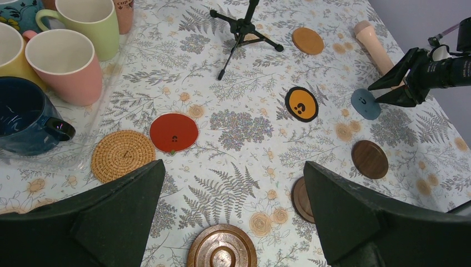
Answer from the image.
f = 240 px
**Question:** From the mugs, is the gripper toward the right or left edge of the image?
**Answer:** Right.

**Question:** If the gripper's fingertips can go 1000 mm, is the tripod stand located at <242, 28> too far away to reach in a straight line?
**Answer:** No.

